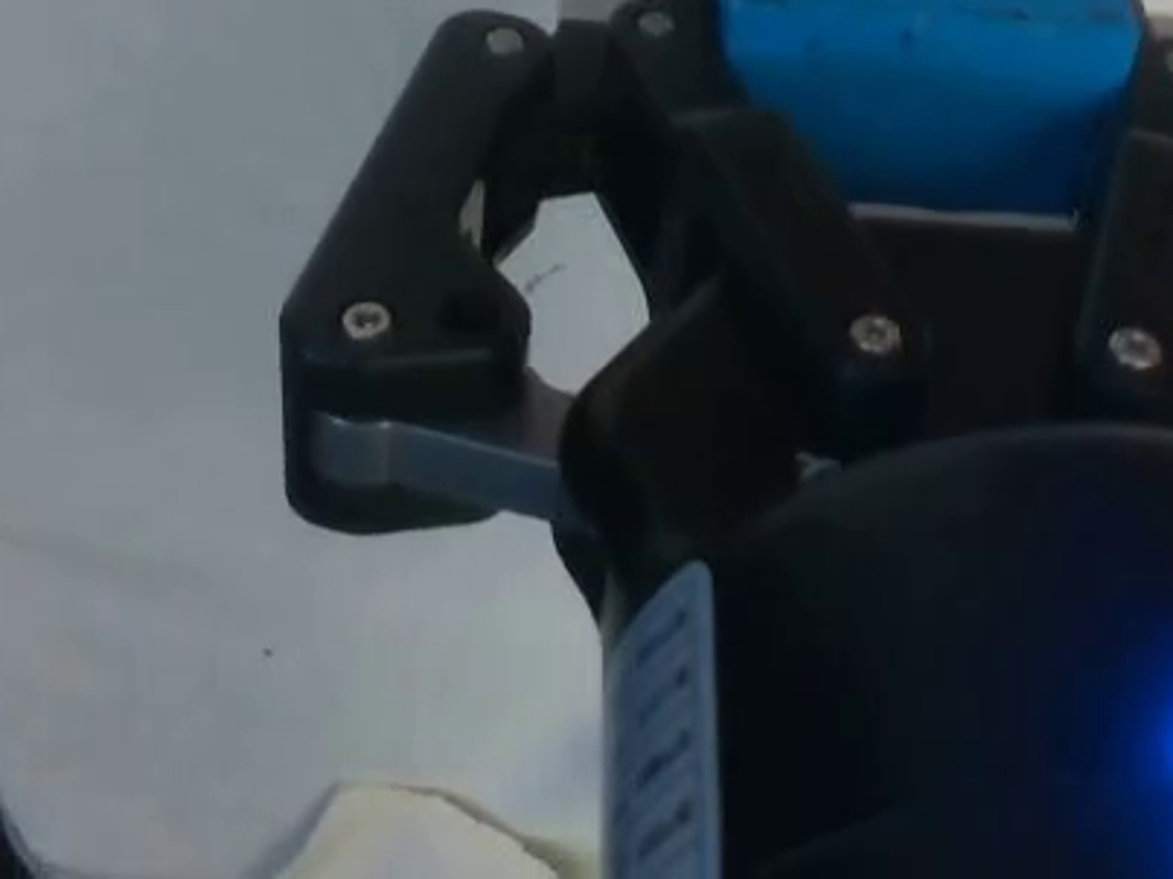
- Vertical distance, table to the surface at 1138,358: 10.8 inches
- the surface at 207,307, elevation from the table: 0.0 inches
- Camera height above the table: 14.4 inches
